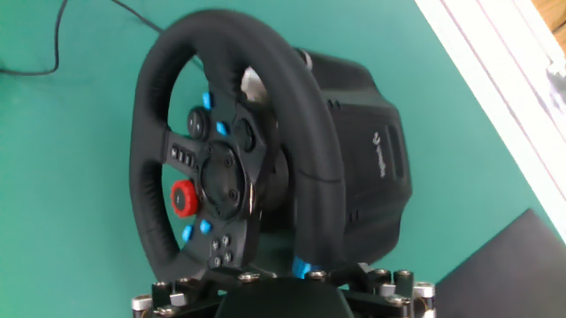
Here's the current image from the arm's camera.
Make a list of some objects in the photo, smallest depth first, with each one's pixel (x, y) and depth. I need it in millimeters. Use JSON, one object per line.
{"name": "black racing steering wheel", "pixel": [229, 170], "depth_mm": 312}
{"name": "black flat panel", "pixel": [521, 272], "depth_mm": 510}

